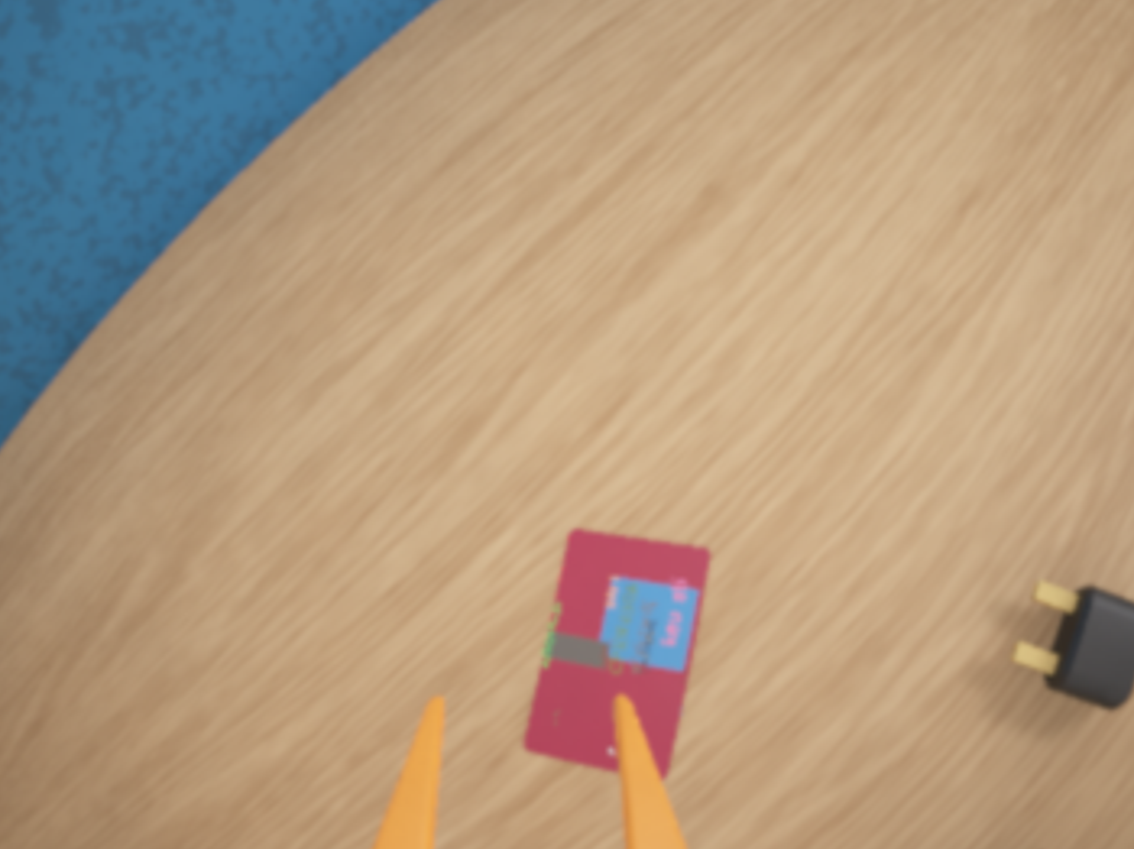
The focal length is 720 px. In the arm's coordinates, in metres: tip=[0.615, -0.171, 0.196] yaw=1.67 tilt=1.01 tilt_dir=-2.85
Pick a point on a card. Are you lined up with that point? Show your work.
Card: pixel (617, 646)
Going straight down, the gripper lands at: (642, 683)
Error right in the image ≈ -0.009 m
Error up in the image ≈ 0.014 m
Image right, in the arm's axes = (cos(yaw), sin(yaw)) = (cos(1.67), sin(1.67)) = (-0.099, 0.995)
Image up, in the arm's axes = (-sin(yaw), cos(yaw)) = (-0.995, -0.099)
Move = error right × image right + error up × image up = -0.009 × (-0.099, 0.995) + 0.014 × (-0.995, -0.099) = (-0.013, -0.010) m
Goal = tip + move = (0.615, -0.171) + (-0.013, -0.010) = (0.602, -0.181) m
Distance to move = √((-0.013)² + (-0.010)²) = 0.016 m
Lined up (within 0.02 m)? 0.016 < 0.02, so yes
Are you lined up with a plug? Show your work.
Plug: pixel (1090, 646)
Going straight down, the gripper lands at: (642, 683)
Error right in the image ≈ 0.155 m
Error up in the image ≈ -0.006 m (measured in the arm's xy plane; from this camera angle, the point appears above the landing spot)
Image right, in the arm's axes = (cos(yaw), sin(yaw)) = (cos(1.67), sin(1.67)) = (-0.099, 0.995)
Image up, in the arm's axes = (-sin(yaw), cos(yaw)) = (-0.995, -0.099)
Move = error right × image right + error up × image up = 0.155 × (-0.099, 0.995) + (-0.006) × (-0.995, -0.099) = (-0.009, 0.155) m
Goal = tip + move = (0.615, -0.171) + (-0.009, 0.155) = (0.606, -0.016) m
Distance to move = √((-0.009)² + 0.155²) = 0.155 m
Lined up (within 0.02 m)? 0.155 ≥ 0.02, so no
